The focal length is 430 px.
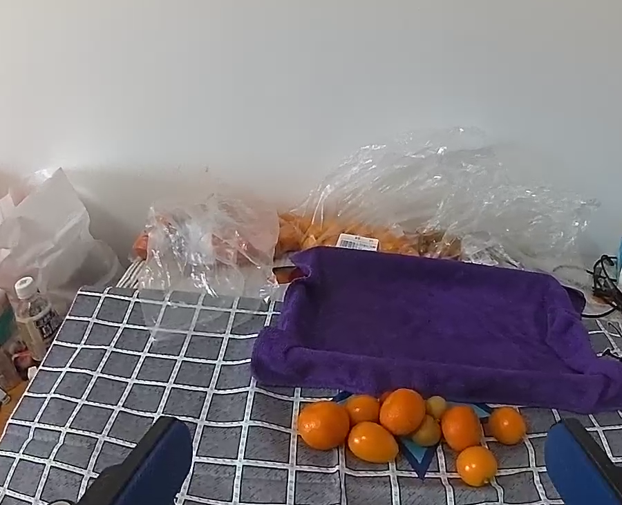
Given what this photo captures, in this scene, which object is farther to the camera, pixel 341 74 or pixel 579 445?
pixel 341 74

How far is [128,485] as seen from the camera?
0.242 feet

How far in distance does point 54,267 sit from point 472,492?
613 millimetres

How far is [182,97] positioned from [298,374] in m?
0.47

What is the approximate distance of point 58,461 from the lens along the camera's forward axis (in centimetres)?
28.5

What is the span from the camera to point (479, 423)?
314mm

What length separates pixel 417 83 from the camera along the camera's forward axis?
58.1cm

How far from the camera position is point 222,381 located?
0.39 metres

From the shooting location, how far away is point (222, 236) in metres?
0.53

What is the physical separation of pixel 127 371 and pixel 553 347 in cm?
47.1

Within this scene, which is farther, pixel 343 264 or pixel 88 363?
pixel 343 264

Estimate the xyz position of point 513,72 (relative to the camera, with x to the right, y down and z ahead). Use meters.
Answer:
(0.296, -0.285, 0.555)

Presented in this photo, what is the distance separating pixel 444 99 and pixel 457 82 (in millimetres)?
34

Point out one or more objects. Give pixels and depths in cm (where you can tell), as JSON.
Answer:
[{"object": "purple towel-covered tray", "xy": [432, 331], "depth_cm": 45.6}, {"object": "water bottle", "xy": [34, 314]}]

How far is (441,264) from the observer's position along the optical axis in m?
0.53

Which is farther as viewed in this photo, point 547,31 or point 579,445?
point 547,31

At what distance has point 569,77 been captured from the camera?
0.55m

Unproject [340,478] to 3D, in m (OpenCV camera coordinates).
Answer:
(0.019, 0.173, 0.295)
